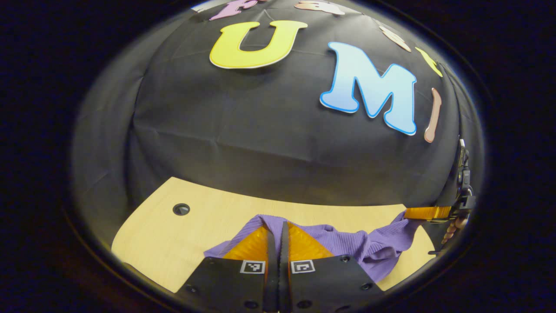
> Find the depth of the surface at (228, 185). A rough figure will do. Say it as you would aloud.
Fifty centimetres
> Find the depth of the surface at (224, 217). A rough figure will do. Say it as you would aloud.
Thirty-six centimetres
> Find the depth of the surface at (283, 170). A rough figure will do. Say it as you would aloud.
Forty-six centimetres
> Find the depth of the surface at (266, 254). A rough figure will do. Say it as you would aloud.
Eight centimetres
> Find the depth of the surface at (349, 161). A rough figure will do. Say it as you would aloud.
Forty-two centimetres
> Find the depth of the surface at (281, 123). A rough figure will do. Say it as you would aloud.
Forty centimetres
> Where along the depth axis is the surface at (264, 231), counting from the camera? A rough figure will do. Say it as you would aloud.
Eleven centimetres
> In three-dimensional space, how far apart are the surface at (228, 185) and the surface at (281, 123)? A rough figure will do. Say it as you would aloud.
Thirty-three centimetres
